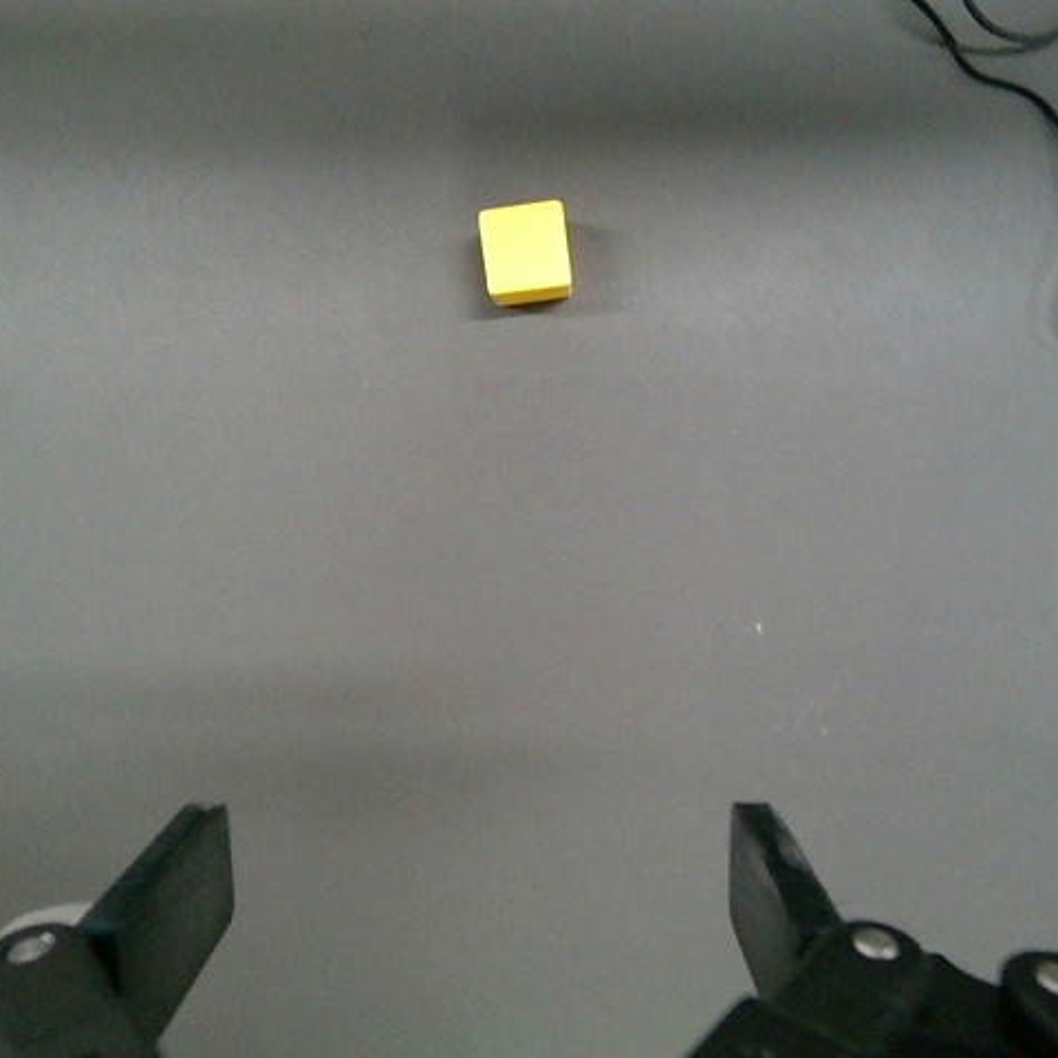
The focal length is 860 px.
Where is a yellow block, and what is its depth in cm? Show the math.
Position in the image: (521, 236)
Endpoints: (520, 206), (533, 302)
Size in pixels = sqrt((533 - 520)^2 + (302 - 206)^2) = 97 px
Real size ≈ 5.6 cm
Depth = focal length * real size / size in pixels = 860 * 5.6 / 97 = 49.6 cm
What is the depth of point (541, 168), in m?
0.55
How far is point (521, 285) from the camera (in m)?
0.51
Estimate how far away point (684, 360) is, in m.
0.56
